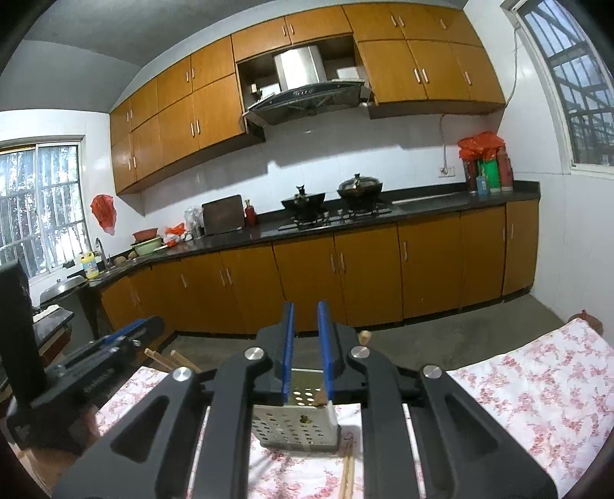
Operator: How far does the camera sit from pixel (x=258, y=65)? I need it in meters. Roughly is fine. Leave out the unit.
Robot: 1.4
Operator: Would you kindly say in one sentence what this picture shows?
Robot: The picture shows a robot-style gripper reaching towards a perforated holder on a floral-covered surface in a kitchen.
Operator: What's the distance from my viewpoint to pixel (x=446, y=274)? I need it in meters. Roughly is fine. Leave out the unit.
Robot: 1.3
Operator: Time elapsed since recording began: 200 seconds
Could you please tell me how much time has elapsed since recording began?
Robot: 200 seconds
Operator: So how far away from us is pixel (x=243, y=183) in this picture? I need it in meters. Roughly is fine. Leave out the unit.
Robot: 2.0
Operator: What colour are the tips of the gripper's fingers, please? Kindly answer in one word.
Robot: Blue
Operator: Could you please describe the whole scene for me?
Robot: This is a kitchen seen past dark gripper fingers with blue tips, with wooden cabinets above and below a dark counter. Two lidded pans sit on a stove under a range hood, and there are windows on the left and right. In the foreground, a light perforated holder rests on a surface covered with a floral cloth.
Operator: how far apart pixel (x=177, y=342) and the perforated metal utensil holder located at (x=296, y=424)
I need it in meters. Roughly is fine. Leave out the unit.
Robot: 2.0
